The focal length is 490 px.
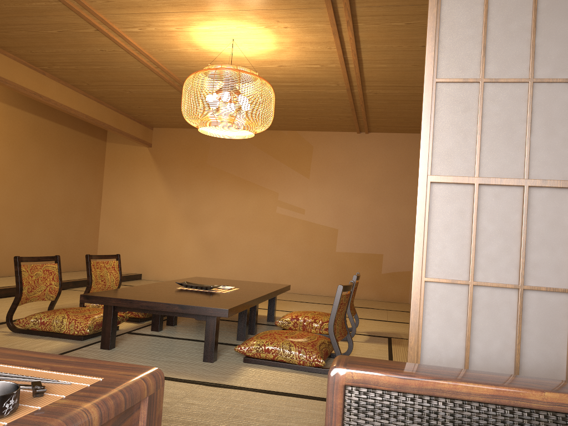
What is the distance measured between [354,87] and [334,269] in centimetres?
300

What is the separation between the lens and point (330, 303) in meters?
6.52

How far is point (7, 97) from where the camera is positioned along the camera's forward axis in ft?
20.0

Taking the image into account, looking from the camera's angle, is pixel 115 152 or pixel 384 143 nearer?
pixel 384 143

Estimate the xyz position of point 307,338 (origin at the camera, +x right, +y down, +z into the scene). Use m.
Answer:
(0.16, 0.76, 3.24)

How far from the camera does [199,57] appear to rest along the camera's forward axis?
475 centimetres

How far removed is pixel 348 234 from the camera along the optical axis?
738 centimetres

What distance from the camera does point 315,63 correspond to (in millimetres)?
4707

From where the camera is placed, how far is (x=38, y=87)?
214 inches

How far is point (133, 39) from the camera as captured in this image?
441 centimetres

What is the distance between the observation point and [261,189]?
769 centimetres

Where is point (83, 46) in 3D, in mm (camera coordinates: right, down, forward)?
(-1905, -1677, 4671)

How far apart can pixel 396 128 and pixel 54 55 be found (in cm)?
447

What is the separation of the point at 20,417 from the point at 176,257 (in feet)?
24.0

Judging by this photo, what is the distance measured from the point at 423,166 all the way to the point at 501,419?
0.72m

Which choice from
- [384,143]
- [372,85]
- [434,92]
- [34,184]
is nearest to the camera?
[434,92]

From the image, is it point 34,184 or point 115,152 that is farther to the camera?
point 115,152

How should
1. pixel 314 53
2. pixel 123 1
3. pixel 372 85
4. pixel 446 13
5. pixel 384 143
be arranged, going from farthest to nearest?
1. pixel 384 143
2. pixel 372 85
3. pixel 314 53
4. pixel 123 1
5. pixel 446 13

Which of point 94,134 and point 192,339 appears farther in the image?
point 94,134

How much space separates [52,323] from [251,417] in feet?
6.36

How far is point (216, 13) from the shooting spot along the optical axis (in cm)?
379

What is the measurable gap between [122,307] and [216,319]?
2.16 ft

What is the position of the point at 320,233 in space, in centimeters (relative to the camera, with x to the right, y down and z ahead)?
(56, 17, 746)
